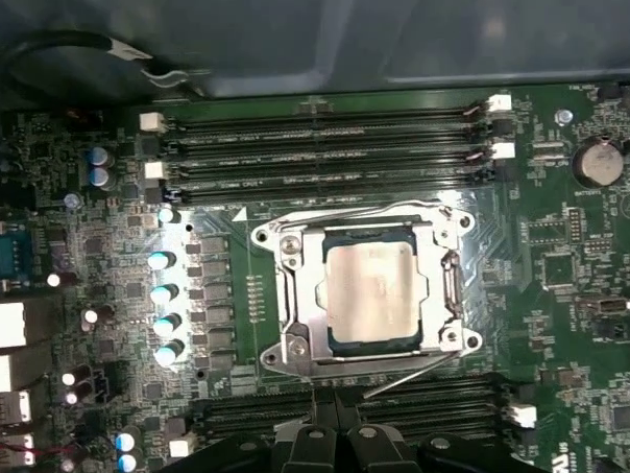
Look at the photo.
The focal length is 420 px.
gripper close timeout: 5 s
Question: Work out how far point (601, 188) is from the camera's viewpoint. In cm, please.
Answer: Looks like 20.0 cm.

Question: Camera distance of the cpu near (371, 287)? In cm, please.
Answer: Depth: 18.2 cm.

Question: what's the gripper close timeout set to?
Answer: The gripper close timeout is set to 5 s.

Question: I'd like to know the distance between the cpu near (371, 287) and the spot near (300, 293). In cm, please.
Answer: The distance is about 3.1 cm.

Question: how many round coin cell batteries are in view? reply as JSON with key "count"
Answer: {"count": 1}

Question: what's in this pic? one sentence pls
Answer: A top-down view of a green motherboard with a CPU in its socket, memory slots on either side, and black gripper fingers at the bottom edge.

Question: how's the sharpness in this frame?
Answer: A bit soft and grainy

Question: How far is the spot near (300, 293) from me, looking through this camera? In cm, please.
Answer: It's about 18.3 cm away.

